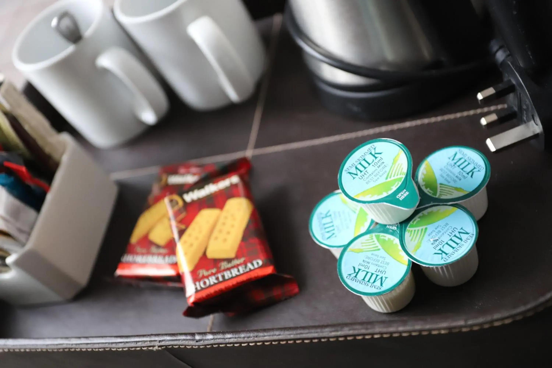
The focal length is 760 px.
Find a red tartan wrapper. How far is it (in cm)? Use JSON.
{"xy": [224, 248], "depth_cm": 42.2}
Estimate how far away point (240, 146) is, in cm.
49.7
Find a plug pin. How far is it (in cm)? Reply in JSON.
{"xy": [513, 137], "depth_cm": 38.3}
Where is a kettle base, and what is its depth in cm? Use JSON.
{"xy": [393, 97], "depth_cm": 43.2}
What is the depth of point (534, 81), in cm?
37.0
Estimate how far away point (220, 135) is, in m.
0.51
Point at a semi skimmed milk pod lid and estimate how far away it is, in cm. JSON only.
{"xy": [379, 174], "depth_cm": 36.6}
